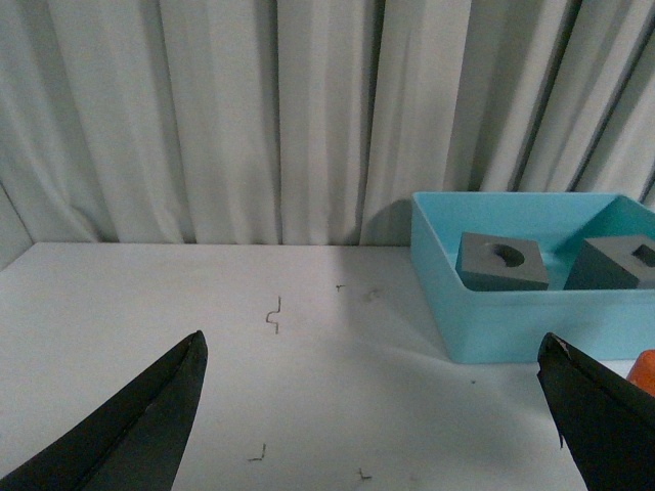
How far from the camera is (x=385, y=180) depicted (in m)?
0.567

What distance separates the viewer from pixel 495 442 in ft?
1.174

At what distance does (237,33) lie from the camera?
1.530 feet

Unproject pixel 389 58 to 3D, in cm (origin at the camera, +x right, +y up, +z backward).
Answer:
(7.3, 22.5, -47.5)

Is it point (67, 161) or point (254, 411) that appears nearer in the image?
point (254, 411)

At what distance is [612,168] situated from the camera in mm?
571

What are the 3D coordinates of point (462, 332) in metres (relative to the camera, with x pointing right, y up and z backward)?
(0.136, -0.082, -0.410)

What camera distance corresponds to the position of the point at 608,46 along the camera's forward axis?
475mm

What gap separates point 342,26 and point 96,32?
0.920 feet

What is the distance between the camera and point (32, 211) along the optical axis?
1.987 feet

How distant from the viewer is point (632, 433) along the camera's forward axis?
73 millimetres

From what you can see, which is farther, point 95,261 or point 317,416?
point 95,261

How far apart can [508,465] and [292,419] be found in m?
0.190

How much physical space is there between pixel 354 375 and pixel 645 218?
451 millimetres

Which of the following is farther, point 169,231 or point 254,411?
point 169,231

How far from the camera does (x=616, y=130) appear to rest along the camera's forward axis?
54.1 centimetres

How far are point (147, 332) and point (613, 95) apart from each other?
2.141ft

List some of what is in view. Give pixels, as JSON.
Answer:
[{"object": "blue box", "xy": [513, 322]}]
